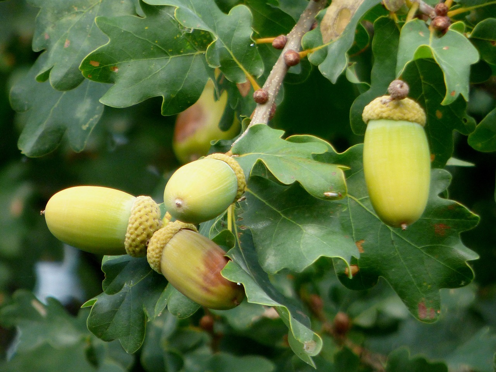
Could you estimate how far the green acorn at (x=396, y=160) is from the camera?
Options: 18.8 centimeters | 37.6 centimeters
18.8 centimeters
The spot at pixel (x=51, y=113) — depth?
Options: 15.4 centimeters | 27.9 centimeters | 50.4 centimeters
27.9 centimeters
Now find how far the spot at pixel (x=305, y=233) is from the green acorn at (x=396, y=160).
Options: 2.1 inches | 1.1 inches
1.1 inches
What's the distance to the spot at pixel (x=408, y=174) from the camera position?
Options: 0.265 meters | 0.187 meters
0.187 meters
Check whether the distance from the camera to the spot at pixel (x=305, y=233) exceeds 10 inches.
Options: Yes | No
No
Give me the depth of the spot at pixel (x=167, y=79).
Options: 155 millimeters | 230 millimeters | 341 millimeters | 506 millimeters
230 millimeters
